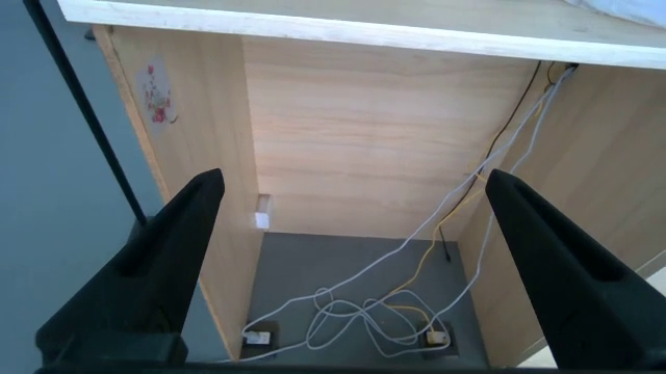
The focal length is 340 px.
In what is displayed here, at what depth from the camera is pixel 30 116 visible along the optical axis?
1.584ft
